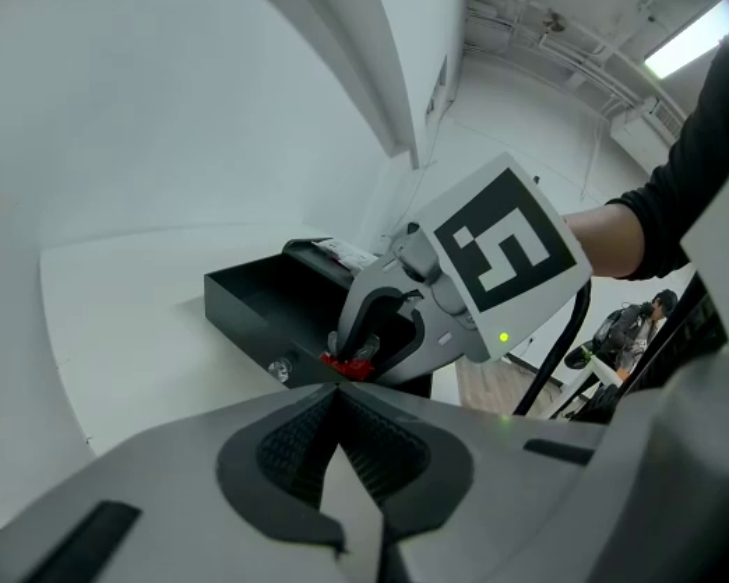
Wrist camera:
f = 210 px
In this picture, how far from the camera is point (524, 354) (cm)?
237.8 centimeters.

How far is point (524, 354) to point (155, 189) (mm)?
3385 millimeters.

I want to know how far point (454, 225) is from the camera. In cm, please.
10.6 centimeters.

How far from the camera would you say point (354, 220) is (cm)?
146.4 centimeters.

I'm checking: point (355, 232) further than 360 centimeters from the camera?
No.

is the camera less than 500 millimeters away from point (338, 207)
No.

